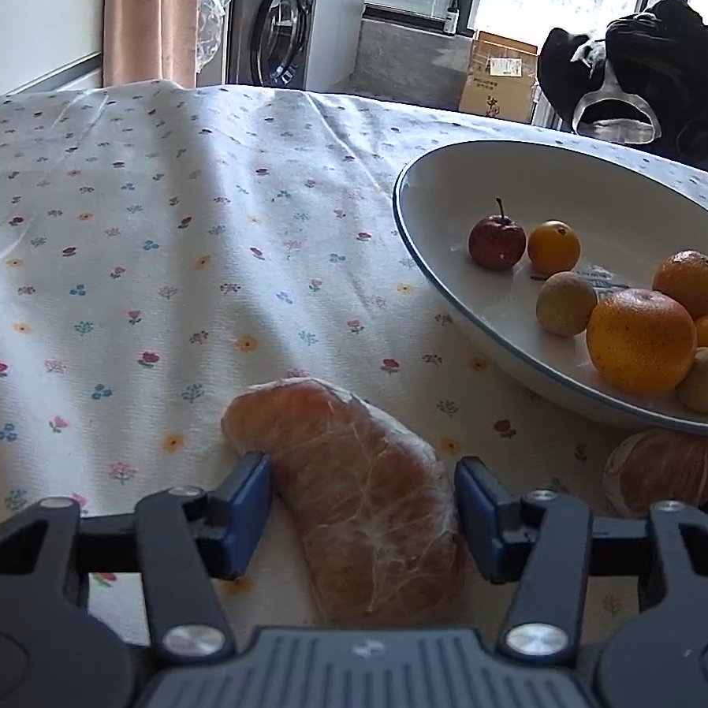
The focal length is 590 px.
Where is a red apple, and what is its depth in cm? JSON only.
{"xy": [497, 239], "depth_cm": 25.6}
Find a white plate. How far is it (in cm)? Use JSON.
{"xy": [628, 217], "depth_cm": 30.3}
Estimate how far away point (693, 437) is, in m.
0.163
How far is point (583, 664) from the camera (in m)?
0.055
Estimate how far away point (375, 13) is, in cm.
254.3
